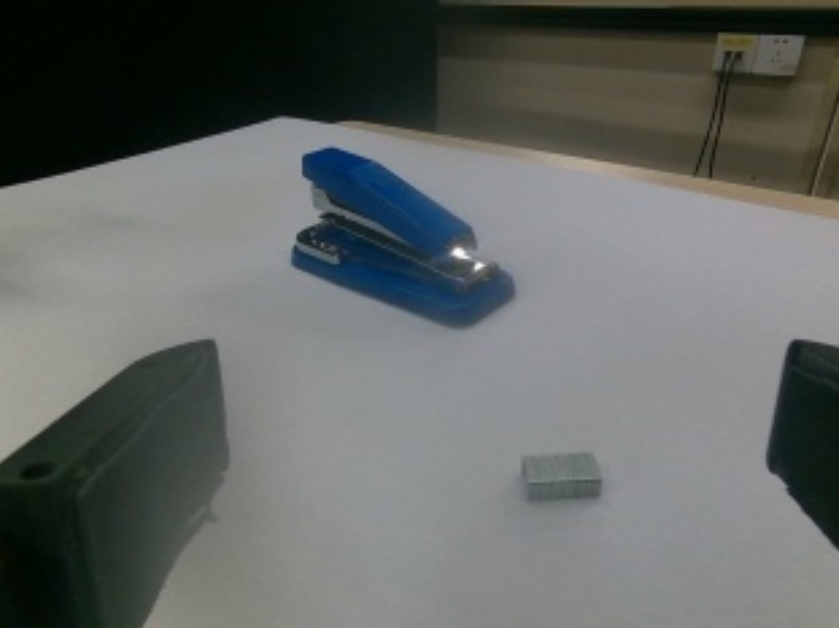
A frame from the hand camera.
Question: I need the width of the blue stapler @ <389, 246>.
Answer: 5.7 cm.

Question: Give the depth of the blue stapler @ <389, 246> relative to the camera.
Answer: 30.8 cm.

